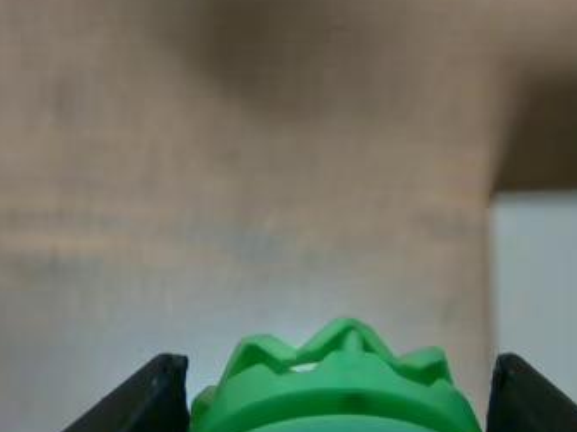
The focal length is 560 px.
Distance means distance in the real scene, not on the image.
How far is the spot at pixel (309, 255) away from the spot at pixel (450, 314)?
Straight-line distance, the spot at pixel (309, 255) to the spot at pixel (450, 314): 7.1 centimeters.
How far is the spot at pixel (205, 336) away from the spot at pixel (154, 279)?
Straight-line distance, the spot at pixel (205, 336) to the spot at pixel (154, 279): 3.3 centimeters.
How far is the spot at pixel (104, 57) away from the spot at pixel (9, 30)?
Straight-line distance, the spot at pixel (104, 57) to the spot at pixel (9, 30): 3.9 centimeters.
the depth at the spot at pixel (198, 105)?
Seen from the camera, the spot at pixel (198, 105) lies at a depth of 24.3 centimeters.
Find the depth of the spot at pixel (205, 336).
From the lens, the spot at pixel (205, 336) is about 24.6 centimeters away.
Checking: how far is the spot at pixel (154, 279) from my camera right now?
The spot at pixel (154, 279) has a depth from the camera of 24.4 centimeters.
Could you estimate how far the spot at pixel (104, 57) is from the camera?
The z-distance from the camera to the spot at pixel (104, 57) is 23.9 centimeters.
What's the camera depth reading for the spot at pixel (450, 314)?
The distance between the lens and the spot at pixel (450, 314) is 25.4 centimeters.
